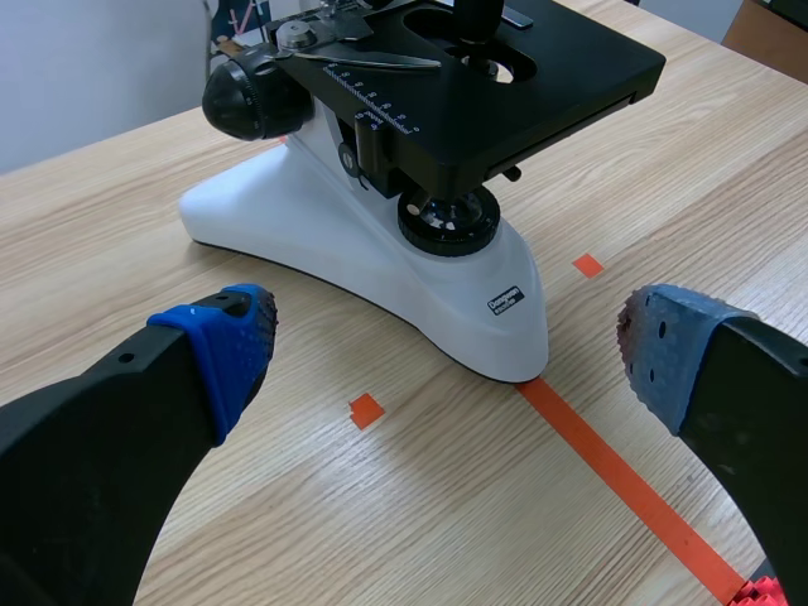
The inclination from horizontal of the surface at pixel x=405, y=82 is 3°.
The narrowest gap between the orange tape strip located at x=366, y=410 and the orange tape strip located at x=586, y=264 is 0.20 metres.
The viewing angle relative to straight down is 37°.
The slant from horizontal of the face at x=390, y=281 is 81°.
